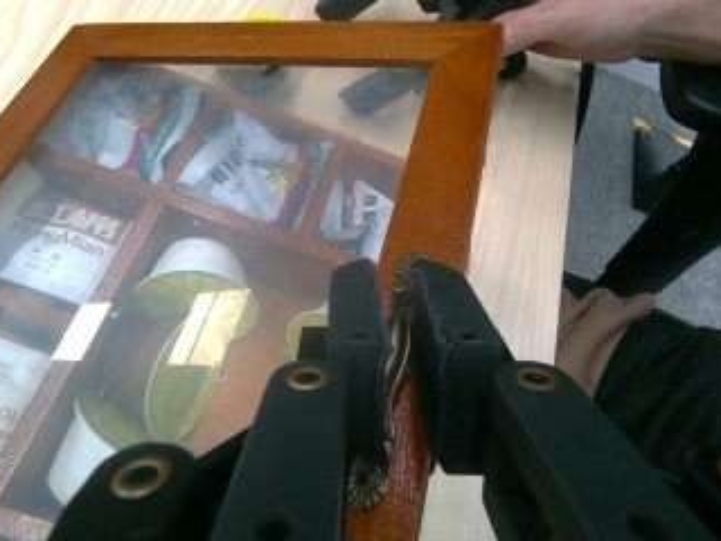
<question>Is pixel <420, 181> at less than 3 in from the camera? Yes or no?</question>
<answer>No</answer>
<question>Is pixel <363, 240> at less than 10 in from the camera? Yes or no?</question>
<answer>Yes</answer>
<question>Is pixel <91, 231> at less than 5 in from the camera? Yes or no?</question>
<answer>No</answer>
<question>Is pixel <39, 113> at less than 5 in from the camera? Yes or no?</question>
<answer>No</answer>
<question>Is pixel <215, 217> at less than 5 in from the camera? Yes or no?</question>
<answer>No</answer>
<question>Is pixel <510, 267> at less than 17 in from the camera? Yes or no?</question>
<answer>Yes</answer>
